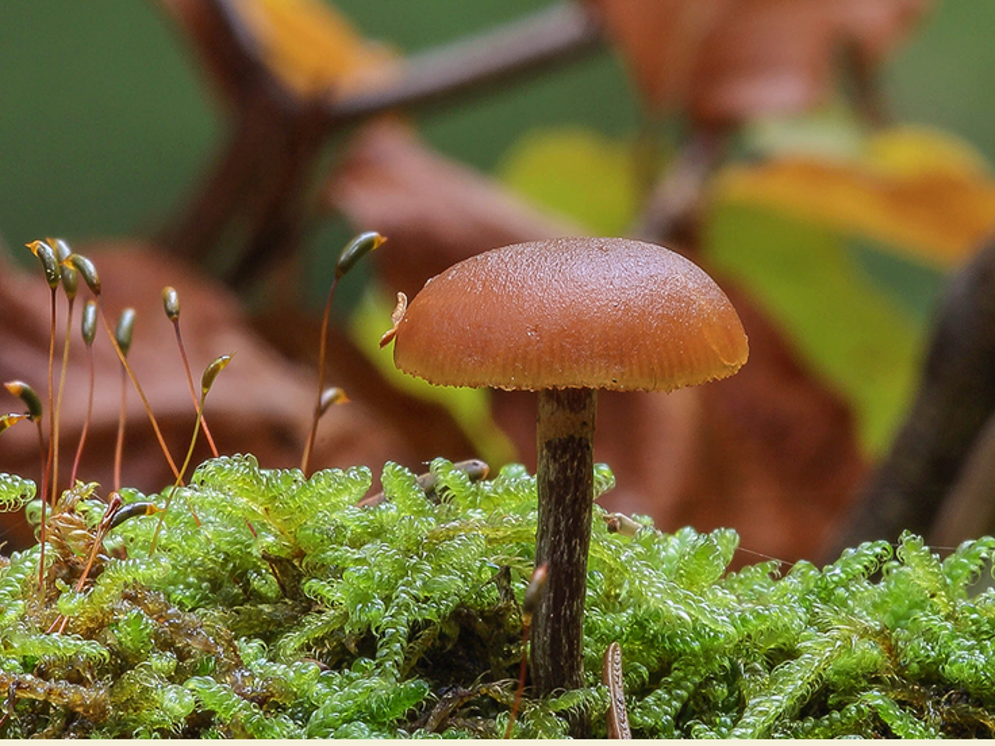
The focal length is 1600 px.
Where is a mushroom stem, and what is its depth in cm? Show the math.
Pixel: (564, 534)
Opposite edges: (569, 388), (575, 734)
Size in the image = √((575 − 569)² + (734 − 388)²) = 346 px
True size ≈ 2.3 cm
Distance from the camera = focal length × true size ÷ size in the image = 1600 × 2.3 ÷ 346 = 10.6 cm
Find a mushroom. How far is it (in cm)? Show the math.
Pixel: (568, 361)
Opposite edges: (542, 693), (580, 237)
Size in the image = √((580 − 542)² + (693 − 237)²) = 458 px
True size ≈ 3.0 cm
Distance from the camera = focal length × true size ÷ size in the image = 1600 × 3.0 ÷ 458 = 10.5 cm
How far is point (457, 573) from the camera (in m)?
0.115
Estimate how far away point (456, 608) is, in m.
0.116
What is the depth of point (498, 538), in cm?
11.8
